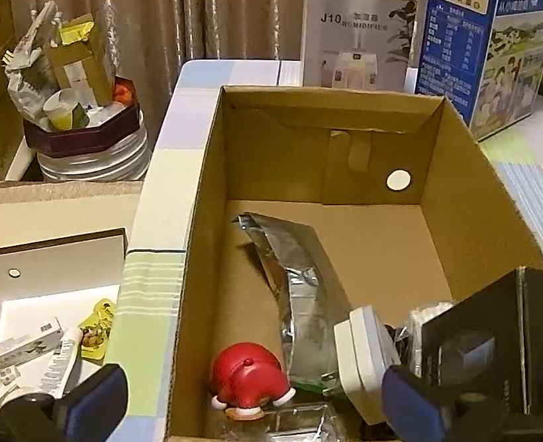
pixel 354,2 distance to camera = 53.8 centimetres
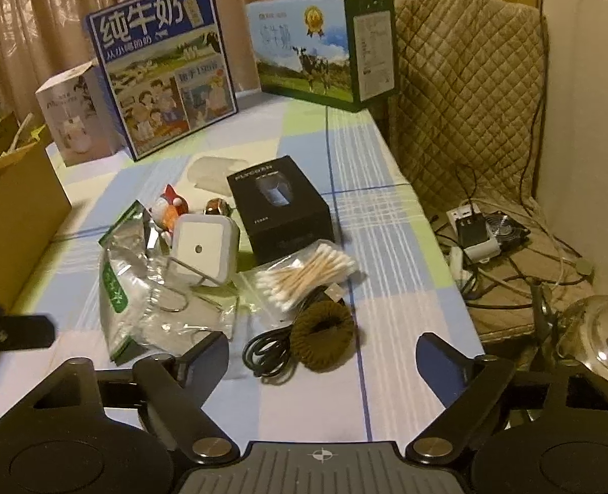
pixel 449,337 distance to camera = 26.8 centimetres
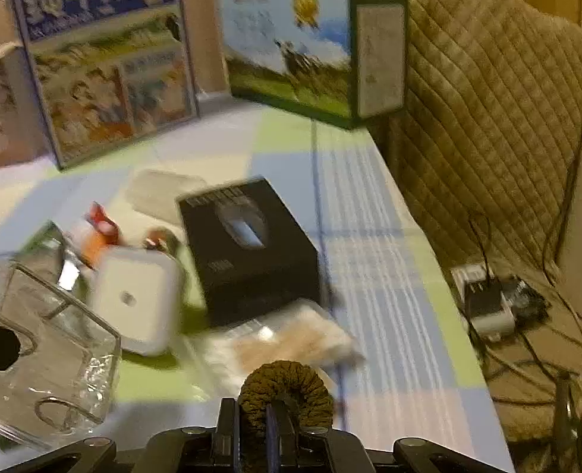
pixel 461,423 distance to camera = 22.3 centimetres
